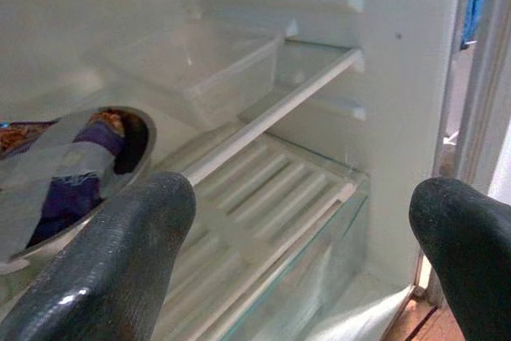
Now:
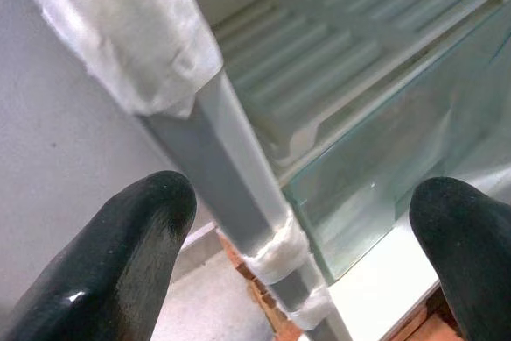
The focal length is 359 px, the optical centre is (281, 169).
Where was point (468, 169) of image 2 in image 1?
[343, 309]
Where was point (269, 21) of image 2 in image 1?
hidden
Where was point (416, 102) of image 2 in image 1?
[281, 288]
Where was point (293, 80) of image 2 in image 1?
[165, 299]
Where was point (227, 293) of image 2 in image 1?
out of view
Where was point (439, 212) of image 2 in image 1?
on the gripper
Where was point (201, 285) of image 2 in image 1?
out of view
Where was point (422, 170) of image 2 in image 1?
[300, 322]
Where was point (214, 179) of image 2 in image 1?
out of view
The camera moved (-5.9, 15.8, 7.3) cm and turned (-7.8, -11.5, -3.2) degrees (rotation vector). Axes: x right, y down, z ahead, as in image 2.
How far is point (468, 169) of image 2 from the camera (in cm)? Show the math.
In image 1: (343, 309)
Lens distortion: small
Without the rotation = (343, 309) rotated by (7.8, 11.5, 3.2) degrees = (410, 266)
Parallax in y = 266 - 169 = 97 px
Pixels from centre = 266 - 169 = 97 px
Depth = (focal length × move down - pixels from centre × move ahead) / parallax = (359 × 15.8 - 97 × 7.3) / 97 = (5672.2 - 708.1) / 97 = 4964.1 / 97 = 51.2 cm
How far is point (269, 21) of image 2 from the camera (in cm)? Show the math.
In image 1: hidden, so can't triangulate
Estimated depth ≈ 40.7 cm
